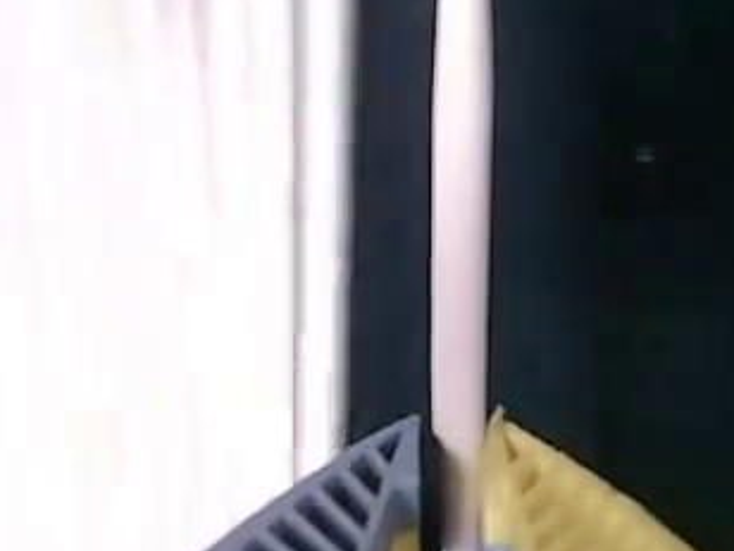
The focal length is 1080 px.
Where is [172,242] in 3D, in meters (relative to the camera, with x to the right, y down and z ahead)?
(-0.026, -0.005, 0.152)

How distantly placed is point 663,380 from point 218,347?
63 mm

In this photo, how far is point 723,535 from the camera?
0.517 feet

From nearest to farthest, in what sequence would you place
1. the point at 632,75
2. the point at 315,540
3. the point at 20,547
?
the point at 315,540 → the point at 632,75 → the point at 20,547

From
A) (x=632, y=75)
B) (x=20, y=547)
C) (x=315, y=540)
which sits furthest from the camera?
(x=20, y=547)

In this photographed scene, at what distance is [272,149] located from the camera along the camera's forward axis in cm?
14.5

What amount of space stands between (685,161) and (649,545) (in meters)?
0.054

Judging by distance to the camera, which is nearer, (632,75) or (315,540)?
(315,540)

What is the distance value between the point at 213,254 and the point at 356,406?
0.030 metres

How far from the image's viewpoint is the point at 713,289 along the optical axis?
143mm

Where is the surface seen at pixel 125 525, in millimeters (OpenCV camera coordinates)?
(-36, 38, 171)

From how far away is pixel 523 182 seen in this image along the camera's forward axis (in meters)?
0.142

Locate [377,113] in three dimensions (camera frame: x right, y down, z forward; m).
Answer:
(0.001, -0.021, 0.142)

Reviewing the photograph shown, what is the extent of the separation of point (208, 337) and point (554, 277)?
0.162 ft

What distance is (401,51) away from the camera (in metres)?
0.138

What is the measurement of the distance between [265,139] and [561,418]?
57 mm

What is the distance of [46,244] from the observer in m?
0.156

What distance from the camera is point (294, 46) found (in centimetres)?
14.0

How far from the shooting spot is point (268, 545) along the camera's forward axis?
10.8cm

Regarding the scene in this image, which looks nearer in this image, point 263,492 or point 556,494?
point 556,494

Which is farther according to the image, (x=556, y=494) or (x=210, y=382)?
(x=210, y=382)

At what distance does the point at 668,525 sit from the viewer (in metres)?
0.158

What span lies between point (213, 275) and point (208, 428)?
0.024m
